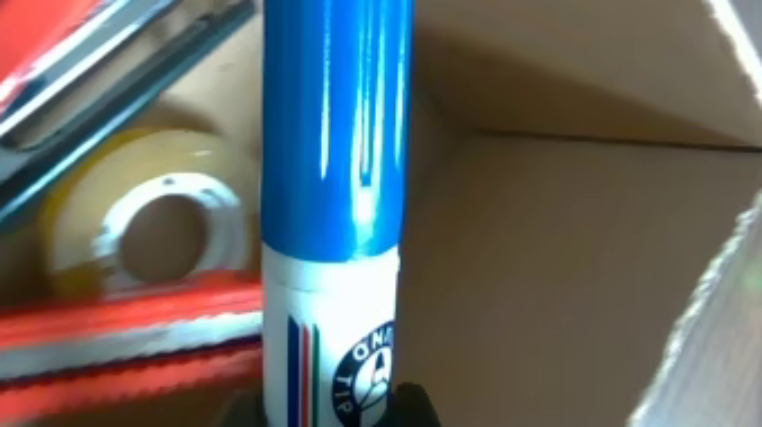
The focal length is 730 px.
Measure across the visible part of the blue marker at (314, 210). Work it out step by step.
Actual size ~ 1.4 cm
Edge pixels: (261, 210), (400, 211)
Size in the image = sqrt((400 - 261)**2 + (211 - 210)**2) = 139 px
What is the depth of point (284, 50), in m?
0.071
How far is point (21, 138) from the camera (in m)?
0.159
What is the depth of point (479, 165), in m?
0.211
